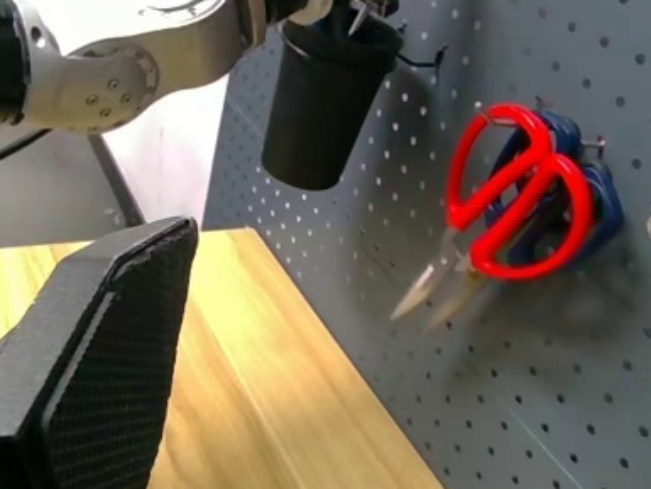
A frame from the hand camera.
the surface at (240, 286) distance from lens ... 0.654 m.
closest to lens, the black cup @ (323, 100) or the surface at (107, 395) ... The surface at (107, 395).
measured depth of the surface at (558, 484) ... 0.417 m.
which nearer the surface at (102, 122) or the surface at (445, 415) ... The surface at (102, 122).
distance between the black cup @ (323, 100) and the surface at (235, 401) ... 0.249 m.
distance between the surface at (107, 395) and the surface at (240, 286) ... 0.585 m.
